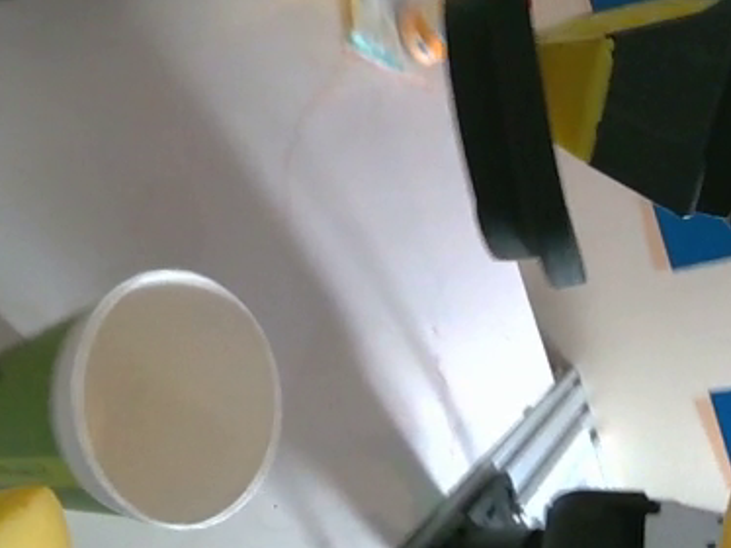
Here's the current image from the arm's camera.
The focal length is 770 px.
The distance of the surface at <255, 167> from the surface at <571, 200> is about 40.1 cm.
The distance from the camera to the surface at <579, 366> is 81.1 cm.
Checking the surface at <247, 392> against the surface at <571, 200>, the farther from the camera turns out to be the surface at <571, 200>.
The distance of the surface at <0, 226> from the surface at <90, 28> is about 12.4 cm.
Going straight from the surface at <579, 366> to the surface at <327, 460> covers 41.5 cm.
